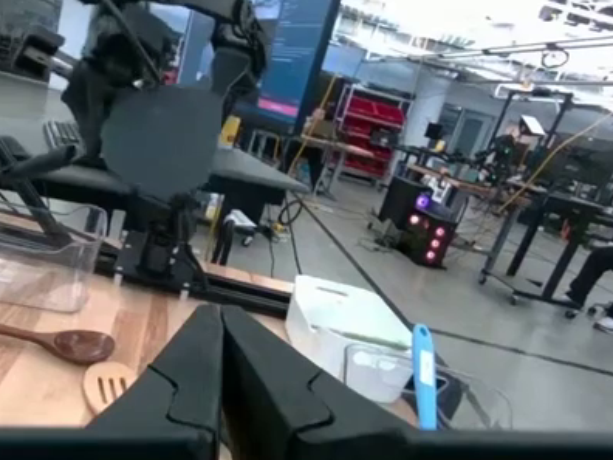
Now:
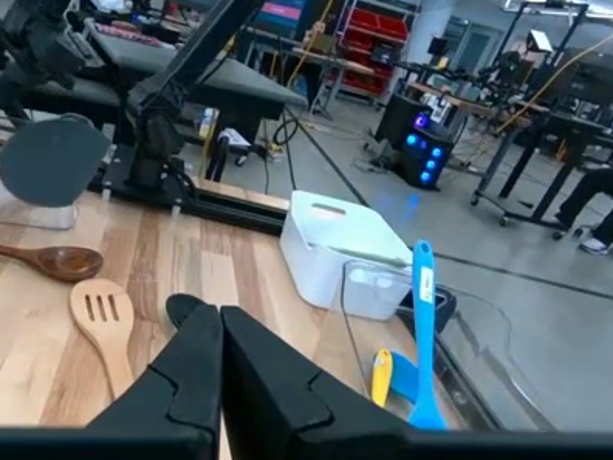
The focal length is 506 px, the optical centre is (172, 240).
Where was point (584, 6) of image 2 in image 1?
[569, 94]
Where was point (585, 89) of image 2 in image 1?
[580, 170]
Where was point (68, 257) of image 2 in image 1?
[82, 341]
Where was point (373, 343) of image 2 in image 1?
hidden
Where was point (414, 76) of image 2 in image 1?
[413, 159]
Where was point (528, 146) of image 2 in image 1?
[531, 225]
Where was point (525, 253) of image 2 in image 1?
[539, 332]
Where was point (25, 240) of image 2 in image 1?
[41, 324]
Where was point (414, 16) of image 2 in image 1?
[409, 103]
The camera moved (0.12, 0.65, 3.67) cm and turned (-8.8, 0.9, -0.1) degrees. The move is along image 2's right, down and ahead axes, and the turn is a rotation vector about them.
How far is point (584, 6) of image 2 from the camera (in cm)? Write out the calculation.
Same point in image 1: (569, 94)
Lens distortion: small
Corrected for the turn = (569, 94) rotated by (8.8, -0.9, 0.1) degrees = (579, 8)
Parallax in x = 579 - 584 = -5 px, too small to triangulate
Depth: about 444.0 cm
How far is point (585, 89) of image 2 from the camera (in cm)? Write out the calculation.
Same point in image 1: (580, 170)
Lens distortion: small
Corrected for the turn = (580, 170) rotated by (8.8, -0.9, 0.1) degrees = (581, 91)
Parallax in x = 581 - 585 = -4 px, too small to triangulate
Depth: about 400.6 cm
